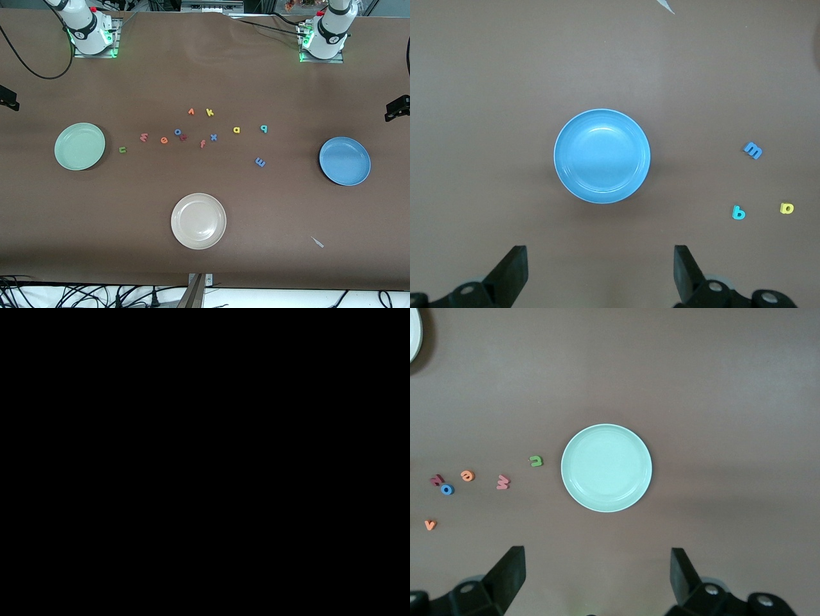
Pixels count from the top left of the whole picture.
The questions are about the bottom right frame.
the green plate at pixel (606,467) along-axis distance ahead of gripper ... 39.9 cm
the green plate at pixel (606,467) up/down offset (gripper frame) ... 0.2 cm up
